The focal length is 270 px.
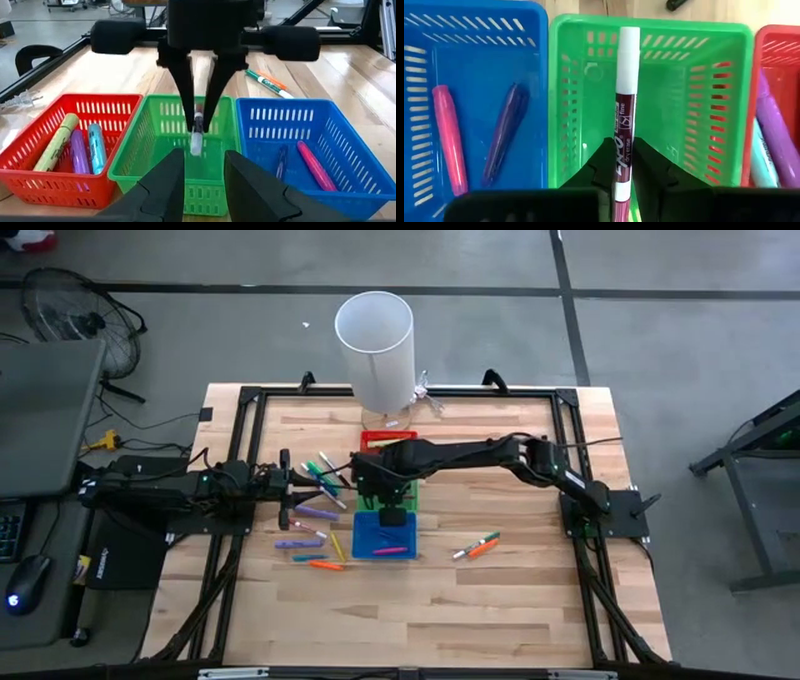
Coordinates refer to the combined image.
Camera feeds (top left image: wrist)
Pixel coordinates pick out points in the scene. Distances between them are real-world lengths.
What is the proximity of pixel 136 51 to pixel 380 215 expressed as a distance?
588 mm

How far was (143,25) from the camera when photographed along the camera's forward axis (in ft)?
0.81

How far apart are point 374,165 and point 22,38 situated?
3.46 meters

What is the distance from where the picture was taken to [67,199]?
0.826ft

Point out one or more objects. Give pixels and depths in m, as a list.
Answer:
- green bin (158, 143): 0.354 m
- blue bin (317, 152): 0.337 m
- red bin (66, 152): 0.319 m

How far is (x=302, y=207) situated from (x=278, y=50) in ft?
0.61

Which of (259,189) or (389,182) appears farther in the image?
(389,182)

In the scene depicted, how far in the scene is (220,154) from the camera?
336 mm

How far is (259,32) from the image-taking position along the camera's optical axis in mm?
230

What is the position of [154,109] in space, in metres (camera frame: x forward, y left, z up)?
(0.347, 0.056, 0.001)

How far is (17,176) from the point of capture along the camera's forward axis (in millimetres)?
234

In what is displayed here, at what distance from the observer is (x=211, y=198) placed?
0.23 m

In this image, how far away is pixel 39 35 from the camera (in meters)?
2.94

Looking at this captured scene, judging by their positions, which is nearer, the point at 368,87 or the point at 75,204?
the point at 75,204

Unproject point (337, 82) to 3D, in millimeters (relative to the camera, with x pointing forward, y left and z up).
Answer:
(509, -254, 51)

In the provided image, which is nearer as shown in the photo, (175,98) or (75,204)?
(75,204)

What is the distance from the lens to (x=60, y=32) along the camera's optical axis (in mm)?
3044

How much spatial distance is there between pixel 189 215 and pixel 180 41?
16.2cm
